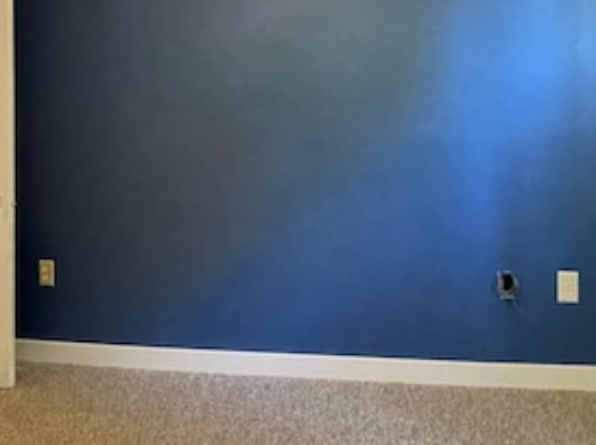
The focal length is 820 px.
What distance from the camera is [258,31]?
351cm

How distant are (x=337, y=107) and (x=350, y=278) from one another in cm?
73

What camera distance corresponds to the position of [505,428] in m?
3.25

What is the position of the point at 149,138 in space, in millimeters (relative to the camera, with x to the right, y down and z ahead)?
(-665, -376, 3600)

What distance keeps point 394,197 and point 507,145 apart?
498 mm

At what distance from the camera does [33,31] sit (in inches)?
140

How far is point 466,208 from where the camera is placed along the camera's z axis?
3.59m

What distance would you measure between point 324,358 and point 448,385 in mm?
513

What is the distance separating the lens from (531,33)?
3472 millimetres

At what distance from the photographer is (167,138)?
142 inches

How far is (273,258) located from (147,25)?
1179mm

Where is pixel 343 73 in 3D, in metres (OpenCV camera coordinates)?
(0.19, -0.64, 3.52)

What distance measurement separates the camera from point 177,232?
3.66 m

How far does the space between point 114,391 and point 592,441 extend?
5.85 feet

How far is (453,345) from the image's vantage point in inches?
145

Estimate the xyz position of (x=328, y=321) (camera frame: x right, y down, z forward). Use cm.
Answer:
(12, 42, 368)

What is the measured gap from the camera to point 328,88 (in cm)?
353

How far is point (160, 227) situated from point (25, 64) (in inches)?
38.8
